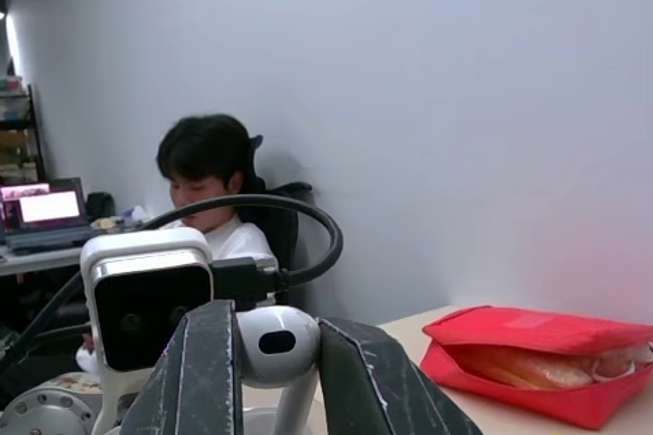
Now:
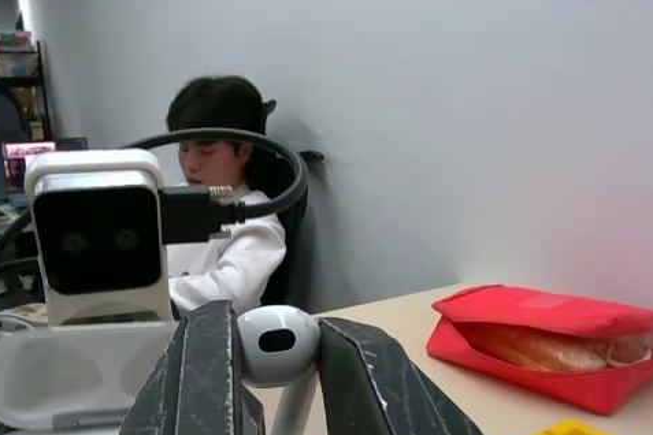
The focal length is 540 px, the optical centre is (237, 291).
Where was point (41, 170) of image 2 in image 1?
moved
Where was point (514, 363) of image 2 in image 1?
[503, 382]
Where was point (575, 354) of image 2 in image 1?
[561, 372]
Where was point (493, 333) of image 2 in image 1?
[482, 354]
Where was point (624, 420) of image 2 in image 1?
[612, 434]
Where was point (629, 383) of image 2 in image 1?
[615, 397]
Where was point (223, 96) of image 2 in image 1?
[211, 134]
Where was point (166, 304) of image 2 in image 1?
hidden
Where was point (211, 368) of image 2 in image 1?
on the gripper
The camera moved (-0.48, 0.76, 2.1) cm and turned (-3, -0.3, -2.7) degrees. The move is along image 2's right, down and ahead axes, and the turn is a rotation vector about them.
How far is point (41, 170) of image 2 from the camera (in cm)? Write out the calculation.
In image 1: it moved, so can't triangulate
Depth ≈ 17.3 cm
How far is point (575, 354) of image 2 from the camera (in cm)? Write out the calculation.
In image 1: (561, 372)
Lens distortion: small
Without the rotation = (561, 372) rotated by (3, 0.3, 2.7) degrees = (559, 359)
Parallax in x = 559 - 575 = -16 px
Pixels from centre = 559 - 237 = 322 px
Depth = (focal length · move right - pixels from centre · move ahead) / parallax = (540 · (-0.48) - 322 · 2.1) / (-16) = (-259.2 - 676.2) / (-16) = -935.4 / (-16) = 58.5 cm
